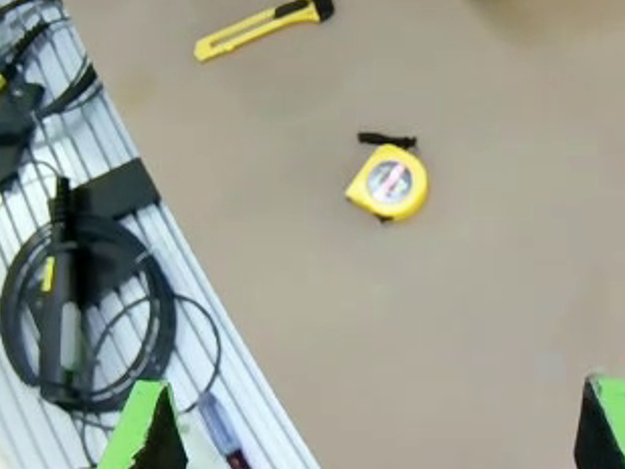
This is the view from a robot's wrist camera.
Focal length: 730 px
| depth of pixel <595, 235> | 23 inches |
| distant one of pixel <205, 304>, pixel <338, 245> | pixel <205, 304> |
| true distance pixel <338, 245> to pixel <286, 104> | 6 inches |
